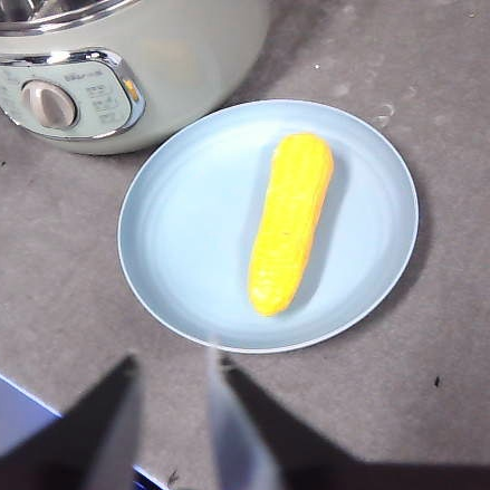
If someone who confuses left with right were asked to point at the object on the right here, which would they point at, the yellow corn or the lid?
The lid.
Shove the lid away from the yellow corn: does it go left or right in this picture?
Left.
